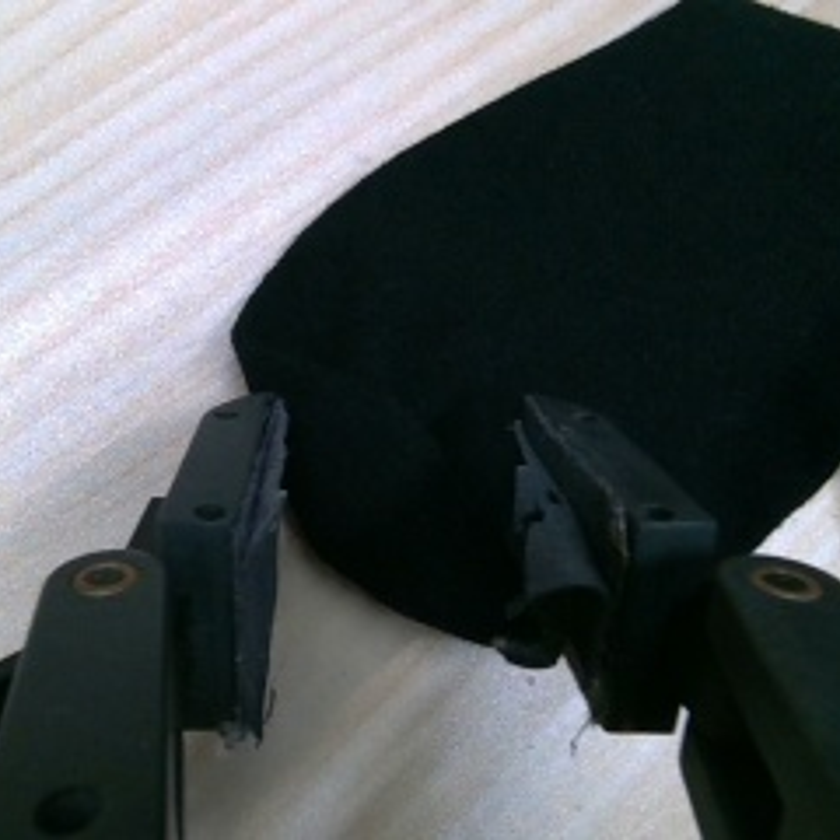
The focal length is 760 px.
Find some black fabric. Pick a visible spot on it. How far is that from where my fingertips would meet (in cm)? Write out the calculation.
Where the fingertips would meet: pixel (401, 463), depth ≈ 11.2 cm
Black fabric: pixel (722, 239), depth ≈ 13.3 cm
Forward = object depth − fingertip depth = 13.3 − 11.2 = 2.1 cm
Right of the fingertips ≈ 5.9 cm
Down from the fingertips ≈ -3.8 cm
Straight-line distance = √(forward² + right² + down²) = √(2.1² + 5.9² + (-3.8)²) = 7.3 cm
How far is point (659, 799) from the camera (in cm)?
11.1
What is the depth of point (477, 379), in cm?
10.4
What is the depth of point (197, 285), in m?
0.118
